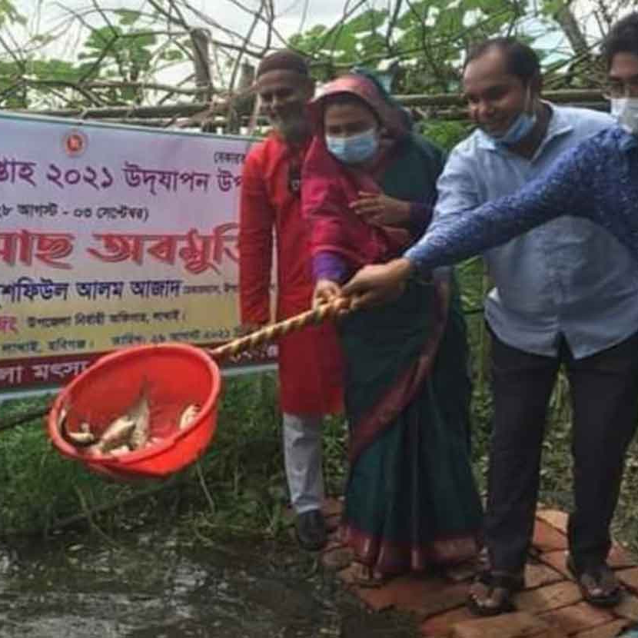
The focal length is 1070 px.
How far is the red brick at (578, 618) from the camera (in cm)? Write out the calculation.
Opposite edges: (541, 616), (615, 619)
Real span: about 22.7 cm
Span in the image = sqrt((615 - 541)^2 + (619 - 616)^2) = 74 px
Distance = focal length * real span / span in the image = 1070 * 22.7 / 74 = 328.2 cm
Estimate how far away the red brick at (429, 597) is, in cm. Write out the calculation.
Opposite edges: (401, 599), (467, 599)
Real span: about 21.2 cm
Span in the image = 467 - 401 = 66 px
Distance = focal length * real span / span in the image = 1070 * 21.2 / 66 = 343.7 cm
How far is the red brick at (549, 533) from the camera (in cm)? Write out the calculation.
Opposite edges: (533, 538), (566, 538)
Real span: about 12.1 cm
Span in the image = 566 - 533 = 33 px
Distance = focal length * real span / span in the image = 1070 * 12.1 / 33 = 392.3 cm
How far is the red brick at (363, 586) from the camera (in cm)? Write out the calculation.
Opposite edges: (338, 571), (395, 603)
Real span: about 21.7 cm
Span in the image = sqrt((395 - 338)^2 + (603 - 571)^2) = 65 px
Distance = focal length * real span / span in the image = 1070 * 21.7 / 65 = 357.2 cm
